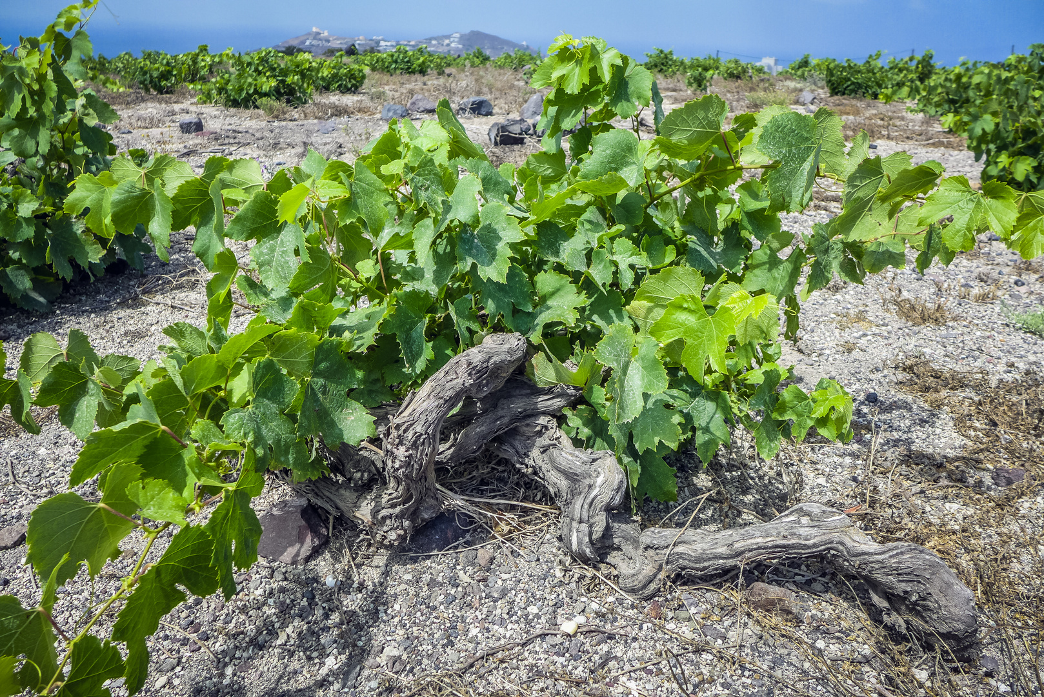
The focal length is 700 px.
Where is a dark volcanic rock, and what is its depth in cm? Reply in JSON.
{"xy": [291, 532], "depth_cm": 99.6}
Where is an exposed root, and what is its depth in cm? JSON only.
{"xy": [604, 491], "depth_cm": 90.6}
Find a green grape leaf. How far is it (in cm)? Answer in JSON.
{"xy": [236, 529], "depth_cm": 68.4}
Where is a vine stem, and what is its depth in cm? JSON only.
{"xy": [710, 172], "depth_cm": 84.2}
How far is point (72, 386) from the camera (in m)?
0.783
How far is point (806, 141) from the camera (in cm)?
76.8
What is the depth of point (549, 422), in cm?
98.6
